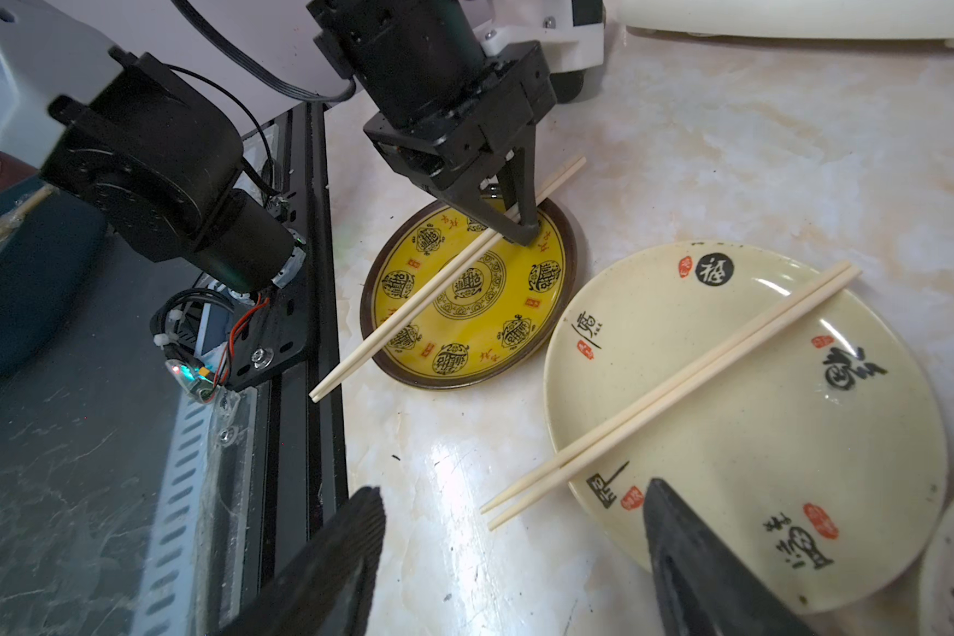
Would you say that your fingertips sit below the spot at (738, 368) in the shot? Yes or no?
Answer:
Yes.
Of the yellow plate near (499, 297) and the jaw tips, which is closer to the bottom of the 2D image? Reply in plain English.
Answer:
The jaw tips are closer to the bottom edge than the yellow plate near (499, 297).
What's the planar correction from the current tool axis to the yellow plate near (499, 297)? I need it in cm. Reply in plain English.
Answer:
To line the gripper up with the yellow plate near (499, 297) in its own frame, it should move 1.0 centimeters left and 2.1 centimeters down.
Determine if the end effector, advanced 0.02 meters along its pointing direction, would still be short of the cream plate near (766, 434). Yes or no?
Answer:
Yes.
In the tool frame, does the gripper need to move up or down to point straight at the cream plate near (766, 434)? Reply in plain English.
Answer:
In the end effector's frame, pointing straight at the cream plate near (766, 434) requires the gripper to move down.
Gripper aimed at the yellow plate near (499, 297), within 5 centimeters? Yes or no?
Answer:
Yes.
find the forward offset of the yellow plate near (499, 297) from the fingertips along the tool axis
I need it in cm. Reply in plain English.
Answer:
Counting only the direction the gripper points, the yellow plate near (499, 297) is ahead of the jaw tips by 15.4 centimeters.
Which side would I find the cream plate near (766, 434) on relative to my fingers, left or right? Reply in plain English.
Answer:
In the photo, the cream plate near (766, 434) is found to the right of the gripper.
